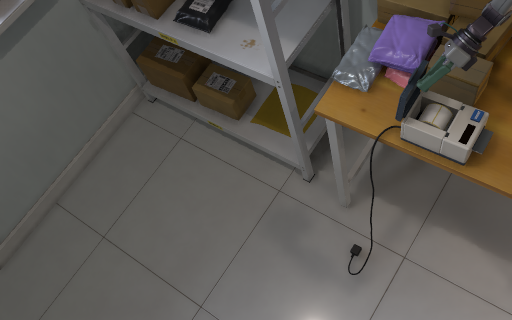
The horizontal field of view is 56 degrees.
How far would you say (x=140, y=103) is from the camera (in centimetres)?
261.2

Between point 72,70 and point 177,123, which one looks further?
point 177,123

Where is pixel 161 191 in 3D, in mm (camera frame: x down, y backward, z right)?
(151, -2318, -452)

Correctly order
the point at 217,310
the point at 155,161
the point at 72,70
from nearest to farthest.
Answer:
the point at 217,310 < the point at 72,70 < the point at 155,161

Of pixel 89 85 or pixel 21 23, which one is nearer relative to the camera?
pixel 21 23

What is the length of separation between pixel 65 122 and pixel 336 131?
1.365m

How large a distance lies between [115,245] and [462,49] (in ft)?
5.658

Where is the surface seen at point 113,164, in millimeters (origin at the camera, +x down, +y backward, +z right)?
(23, -2457, -722)

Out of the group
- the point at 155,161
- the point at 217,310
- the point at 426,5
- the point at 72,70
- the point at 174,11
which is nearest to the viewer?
the point at 426,5

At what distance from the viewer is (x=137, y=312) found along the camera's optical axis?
205.8 centimetres

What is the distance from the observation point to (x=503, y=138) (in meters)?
1.278

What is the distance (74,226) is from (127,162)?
0.397 m

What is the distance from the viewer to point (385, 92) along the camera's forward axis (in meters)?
1.424

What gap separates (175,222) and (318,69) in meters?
0.975

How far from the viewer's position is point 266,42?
54.98 inches

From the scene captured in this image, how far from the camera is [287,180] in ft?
7.219

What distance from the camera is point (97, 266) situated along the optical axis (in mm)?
2203

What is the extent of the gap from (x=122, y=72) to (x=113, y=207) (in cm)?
67.5

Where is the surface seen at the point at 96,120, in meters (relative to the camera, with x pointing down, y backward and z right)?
(-0.198, -2.426, -0.798)

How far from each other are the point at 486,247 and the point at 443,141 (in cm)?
86.6

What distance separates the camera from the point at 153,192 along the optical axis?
2325 millimetres

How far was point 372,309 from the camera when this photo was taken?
1860 millimetres

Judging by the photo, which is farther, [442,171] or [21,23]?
[442,171]
